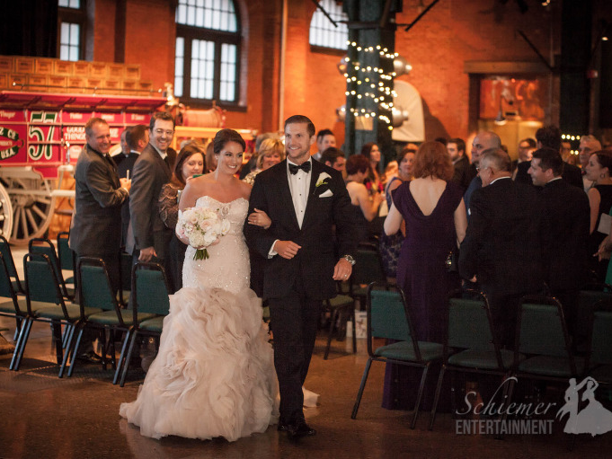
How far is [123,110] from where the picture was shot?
1463 cm

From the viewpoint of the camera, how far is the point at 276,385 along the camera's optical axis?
574 cm

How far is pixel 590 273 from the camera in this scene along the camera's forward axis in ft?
23.6

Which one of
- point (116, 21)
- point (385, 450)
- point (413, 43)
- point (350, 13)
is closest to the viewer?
point (385, 450)

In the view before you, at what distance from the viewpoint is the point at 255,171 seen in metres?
7.74

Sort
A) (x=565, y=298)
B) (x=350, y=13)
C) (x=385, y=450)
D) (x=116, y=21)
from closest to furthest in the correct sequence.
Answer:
(x=385, y=450) → (x=565, y=298) → (x=350, y=13) → (x=116, y=21)

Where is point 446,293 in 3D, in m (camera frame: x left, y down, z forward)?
(-0.96, 0.44, 6.08)

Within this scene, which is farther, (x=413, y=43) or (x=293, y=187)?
(x=413, y=43)

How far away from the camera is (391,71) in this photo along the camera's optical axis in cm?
1210

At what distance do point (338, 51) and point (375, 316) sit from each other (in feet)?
60.8

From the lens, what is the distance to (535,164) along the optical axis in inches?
256

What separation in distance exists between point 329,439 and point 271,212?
1.41 metres

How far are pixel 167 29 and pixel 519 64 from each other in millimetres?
8963

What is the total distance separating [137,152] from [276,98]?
42.4ft

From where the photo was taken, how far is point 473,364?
5.50 m

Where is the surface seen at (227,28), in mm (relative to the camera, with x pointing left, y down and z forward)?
(1881, -4843, 21350)

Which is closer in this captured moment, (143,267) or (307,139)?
(307,139)

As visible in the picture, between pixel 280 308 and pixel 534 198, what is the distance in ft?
6.18

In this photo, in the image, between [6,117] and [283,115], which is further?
[283,115]

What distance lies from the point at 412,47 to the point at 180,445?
62.0ft

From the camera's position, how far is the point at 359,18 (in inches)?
470

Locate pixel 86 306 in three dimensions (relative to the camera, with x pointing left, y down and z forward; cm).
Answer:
(173, 61, 699)

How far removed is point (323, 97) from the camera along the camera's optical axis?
23.0 meters
